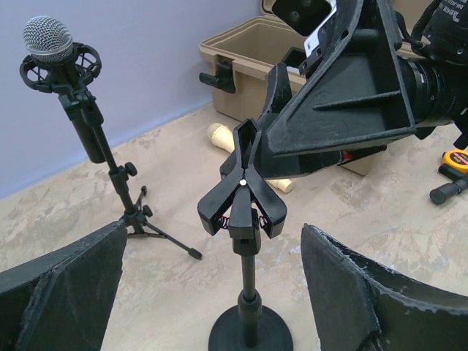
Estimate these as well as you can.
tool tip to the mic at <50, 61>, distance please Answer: 33.5 centimetres.
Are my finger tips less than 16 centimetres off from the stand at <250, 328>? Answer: no
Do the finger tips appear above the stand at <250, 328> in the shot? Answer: Yes.
